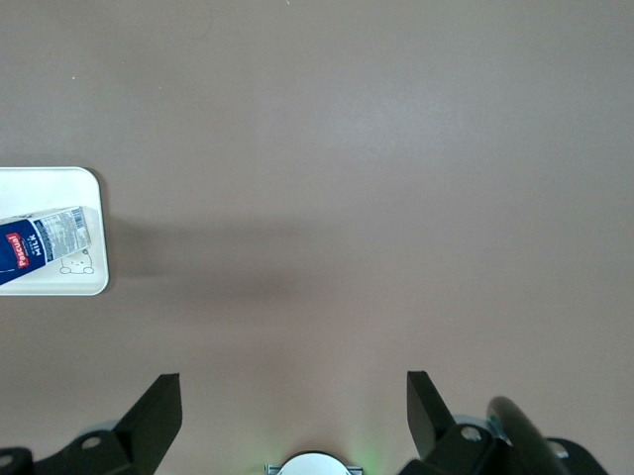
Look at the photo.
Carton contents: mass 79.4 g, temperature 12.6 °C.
Q: Say the depth of the point at [460, 415]. Use a full sentence.
A: From the viewpoint of this photo, the point at [460, 415] is 28 in away.
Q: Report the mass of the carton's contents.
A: The carton's contents have a mass of 79.4 g.
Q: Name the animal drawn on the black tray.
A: The tray is white; it looks like a bear.
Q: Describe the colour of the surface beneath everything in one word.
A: Grey
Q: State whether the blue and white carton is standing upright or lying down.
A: The carton is lying on its side.
Q: What is the depth value of the point at [40, 246]? Use a full sentence.
A: From the lens, the point at [40, 246] is about 21 in away.
